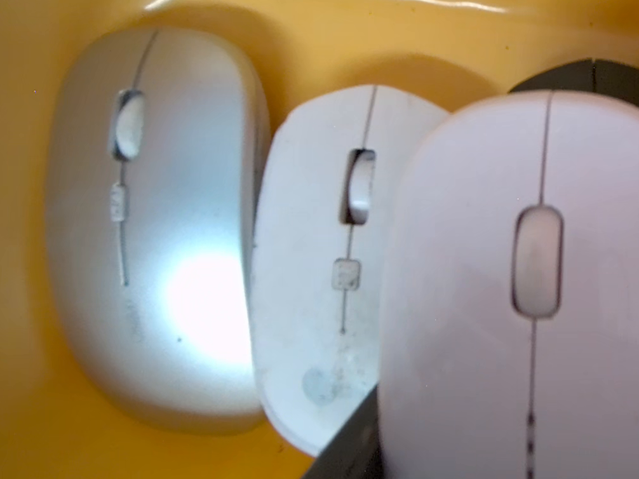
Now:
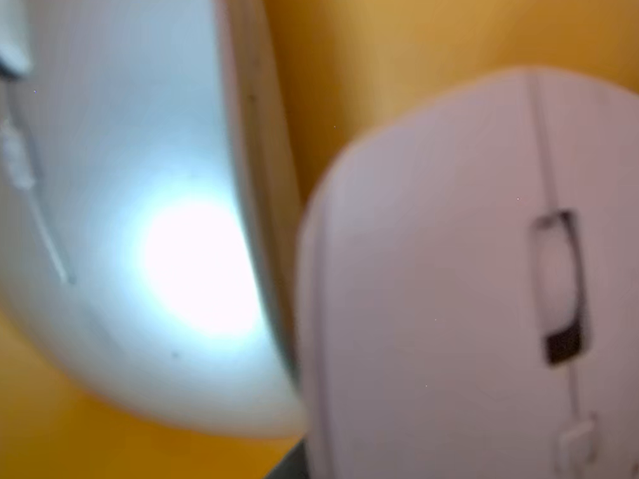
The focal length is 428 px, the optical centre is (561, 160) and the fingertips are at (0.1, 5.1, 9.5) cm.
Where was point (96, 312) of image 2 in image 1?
[136, 307]
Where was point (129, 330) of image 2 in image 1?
[153, 320]
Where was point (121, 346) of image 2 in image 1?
[143, 334]
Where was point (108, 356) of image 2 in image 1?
[131, 344]
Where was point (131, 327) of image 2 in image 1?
[155, 319]
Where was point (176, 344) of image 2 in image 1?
[181, 333]
